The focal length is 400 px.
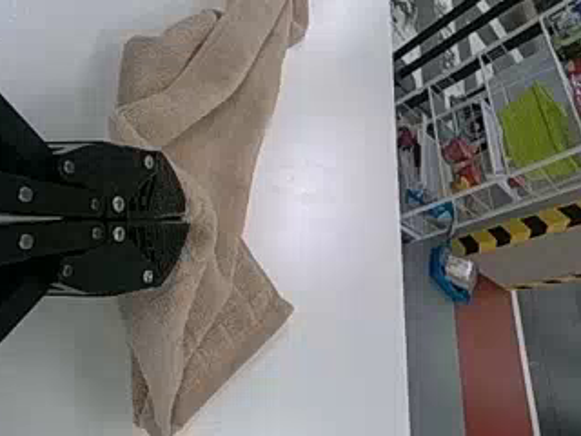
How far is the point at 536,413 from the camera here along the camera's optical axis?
243.2cm

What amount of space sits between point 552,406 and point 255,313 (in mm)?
3234

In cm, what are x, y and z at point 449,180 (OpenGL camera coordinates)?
(74.7, 17.5, -180.0)

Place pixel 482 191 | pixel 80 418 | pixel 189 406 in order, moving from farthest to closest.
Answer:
pixel 482 191, pixel 189 406, pixel 80 418

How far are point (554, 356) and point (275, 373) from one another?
11.527ft

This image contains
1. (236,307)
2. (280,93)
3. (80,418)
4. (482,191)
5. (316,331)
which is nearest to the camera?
(80,418)

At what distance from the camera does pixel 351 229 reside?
0.45 metres

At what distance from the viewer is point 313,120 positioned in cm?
47.5

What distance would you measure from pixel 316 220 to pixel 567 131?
1.56m

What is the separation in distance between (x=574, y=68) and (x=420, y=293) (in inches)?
48.65

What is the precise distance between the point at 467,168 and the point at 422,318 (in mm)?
768

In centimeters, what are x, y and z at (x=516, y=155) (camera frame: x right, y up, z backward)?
(93.0, 25.8, -154.9)

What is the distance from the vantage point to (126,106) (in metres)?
0.30

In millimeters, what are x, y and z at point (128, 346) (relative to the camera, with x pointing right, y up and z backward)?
(-105, -83, -264)

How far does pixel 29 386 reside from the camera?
8.90 inches

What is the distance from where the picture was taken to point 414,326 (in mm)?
1861

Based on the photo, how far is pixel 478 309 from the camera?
2.37 meters

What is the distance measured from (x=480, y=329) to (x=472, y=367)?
285 millimetres

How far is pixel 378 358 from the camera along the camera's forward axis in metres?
0.41

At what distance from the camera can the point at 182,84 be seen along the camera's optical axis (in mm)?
340

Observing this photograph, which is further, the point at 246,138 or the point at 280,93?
the point at 280,93

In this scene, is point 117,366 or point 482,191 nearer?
point 117,366
